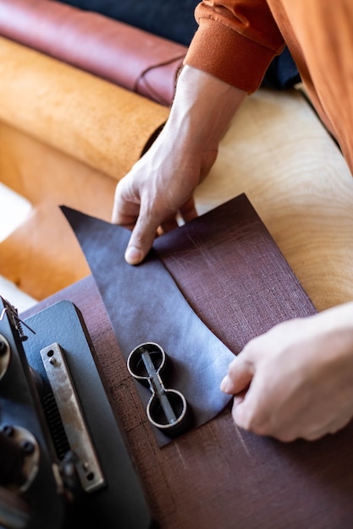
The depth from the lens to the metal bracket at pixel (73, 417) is 31 in.
